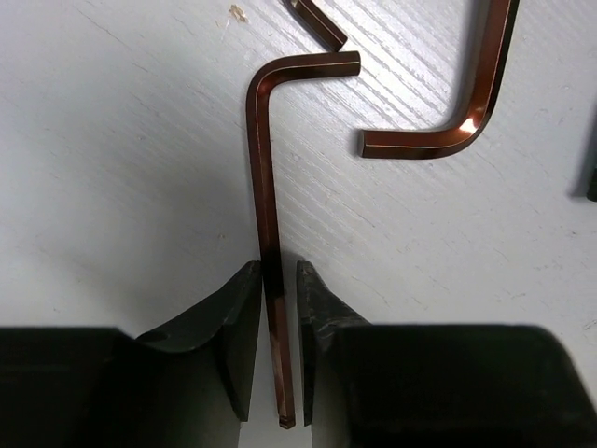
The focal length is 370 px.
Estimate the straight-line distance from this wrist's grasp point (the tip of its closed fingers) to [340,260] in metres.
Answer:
0.03

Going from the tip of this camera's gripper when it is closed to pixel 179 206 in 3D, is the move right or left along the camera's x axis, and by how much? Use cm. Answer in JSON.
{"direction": "left", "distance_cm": 3.8}

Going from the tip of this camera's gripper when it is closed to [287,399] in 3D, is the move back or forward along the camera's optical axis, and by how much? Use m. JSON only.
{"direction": "forward", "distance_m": 0.021}

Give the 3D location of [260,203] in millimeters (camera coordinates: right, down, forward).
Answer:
(-12, -9, 141)

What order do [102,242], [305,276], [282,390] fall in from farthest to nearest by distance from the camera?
[282,390]
[102,242]
[305,276]

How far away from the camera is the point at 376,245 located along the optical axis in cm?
15.0

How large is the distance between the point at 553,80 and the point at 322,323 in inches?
4.97

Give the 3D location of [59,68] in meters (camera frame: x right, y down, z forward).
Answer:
(-0.080, -0.055, 0.125)

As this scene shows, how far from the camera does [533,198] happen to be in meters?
0.15

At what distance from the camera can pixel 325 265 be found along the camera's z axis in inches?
5.98

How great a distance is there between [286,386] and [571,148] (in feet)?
0.51

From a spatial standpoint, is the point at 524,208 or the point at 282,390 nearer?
the point at 524,208

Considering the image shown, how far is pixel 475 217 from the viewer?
0.15 m

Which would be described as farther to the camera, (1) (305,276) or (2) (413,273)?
(2) (413,273)

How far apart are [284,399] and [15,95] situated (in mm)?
163

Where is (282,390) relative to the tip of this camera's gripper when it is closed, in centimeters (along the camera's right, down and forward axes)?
(0.1, 5.8, 1.8)

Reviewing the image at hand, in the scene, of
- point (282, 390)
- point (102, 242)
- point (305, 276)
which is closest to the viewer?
point (305, 276)

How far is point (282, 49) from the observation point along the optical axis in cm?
12.5

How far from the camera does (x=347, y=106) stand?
13.2 cm

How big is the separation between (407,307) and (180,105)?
0.12 m

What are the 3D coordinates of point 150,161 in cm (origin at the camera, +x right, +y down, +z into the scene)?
(-5.2, -2.5, 13.6)

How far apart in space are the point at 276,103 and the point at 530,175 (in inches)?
4.06

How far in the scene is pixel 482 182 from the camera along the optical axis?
0.14 m

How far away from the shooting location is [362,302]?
0.519ft

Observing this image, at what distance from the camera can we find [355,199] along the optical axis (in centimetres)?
14.3

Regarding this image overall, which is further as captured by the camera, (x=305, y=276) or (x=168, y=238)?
(x=168, y=238)

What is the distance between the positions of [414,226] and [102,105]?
0.13m
